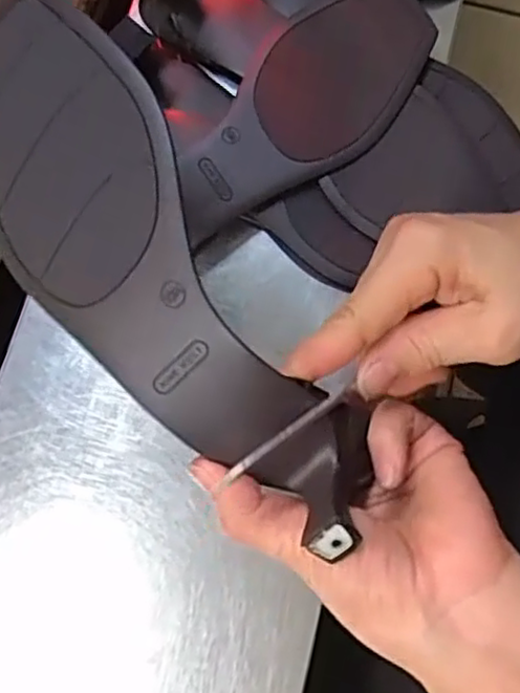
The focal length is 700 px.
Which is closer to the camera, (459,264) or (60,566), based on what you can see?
(459,264)

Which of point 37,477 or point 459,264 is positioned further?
point 37,477

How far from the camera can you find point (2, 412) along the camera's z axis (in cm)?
40.2

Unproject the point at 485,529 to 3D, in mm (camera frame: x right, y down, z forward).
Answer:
(86, 67, 267)

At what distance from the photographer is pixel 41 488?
40.3cm

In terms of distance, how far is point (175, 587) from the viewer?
15.30 inches

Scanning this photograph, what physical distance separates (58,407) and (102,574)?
8.9cm

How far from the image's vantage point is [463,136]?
0.38 metres

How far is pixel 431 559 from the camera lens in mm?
263

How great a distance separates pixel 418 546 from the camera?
0.889 feet

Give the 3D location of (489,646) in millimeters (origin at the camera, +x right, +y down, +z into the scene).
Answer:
(82, 103, 256)

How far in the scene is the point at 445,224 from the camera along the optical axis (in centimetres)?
26.7

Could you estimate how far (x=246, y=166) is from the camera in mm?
380

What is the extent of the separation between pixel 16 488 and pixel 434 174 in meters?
0.28

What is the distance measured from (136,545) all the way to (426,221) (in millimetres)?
234

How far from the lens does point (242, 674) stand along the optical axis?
378mm

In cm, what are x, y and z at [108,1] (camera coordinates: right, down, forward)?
(-9.9, -22.7, 44.4)

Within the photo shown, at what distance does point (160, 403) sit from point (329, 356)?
0.07 m

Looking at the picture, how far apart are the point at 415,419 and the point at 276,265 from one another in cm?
13.5

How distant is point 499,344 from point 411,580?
0.304ft

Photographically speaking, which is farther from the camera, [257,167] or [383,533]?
[257,167]
